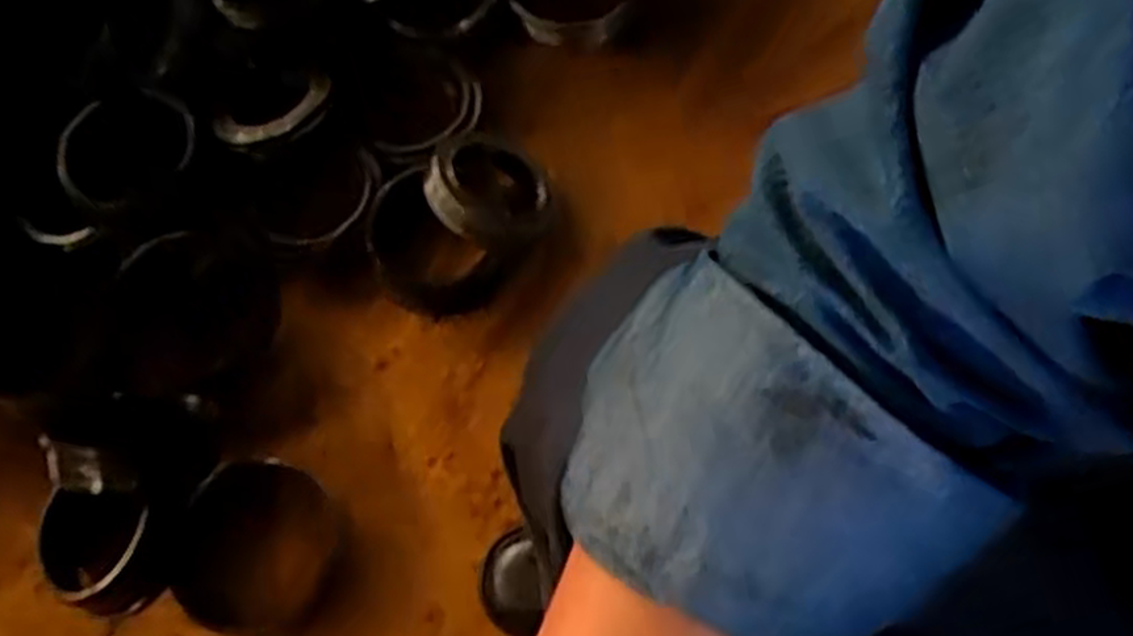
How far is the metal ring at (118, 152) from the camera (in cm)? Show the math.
Opposite edges: (56, 151), (195, 151)
Actual span ~ 12.0 cm
Span in pixels = 195 - 56 = 139 px
Focal length ~ 1030 px
Depth = focal length * actual span / span in pixels = 1030 * 12.0 / 139 = 88.9 cm
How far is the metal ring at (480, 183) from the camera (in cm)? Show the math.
Opposite edges: (423, 191), (550, 191)
Actual span ~ 10.2 cm
Span in pixels = 550 - 423 = 127 px
Depth = focal length * actual span / span in pixels = 1030 * 10.2 / 127 = 82.7 cm
